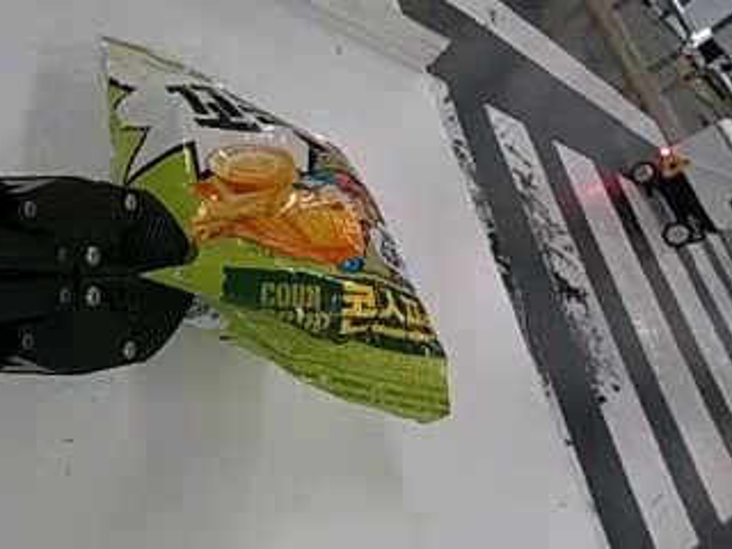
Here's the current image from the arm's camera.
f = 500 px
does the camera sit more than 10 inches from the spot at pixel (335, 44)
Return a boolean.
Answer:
true
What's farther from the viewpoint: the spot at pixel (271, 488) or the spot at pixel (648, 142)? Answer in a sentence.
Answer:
For the spot at pixel (271, 488) versus the spot at pixel (648, 142), the deeper object is the spot at pixel (648, 142).
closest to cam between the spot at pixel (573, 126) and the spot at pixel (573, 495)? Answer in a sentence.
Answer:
Depth-wise, of the spot at pixel (573, 126) and the spot at pixel (573, 495), the nearer is the spot at pixel (573, 495).
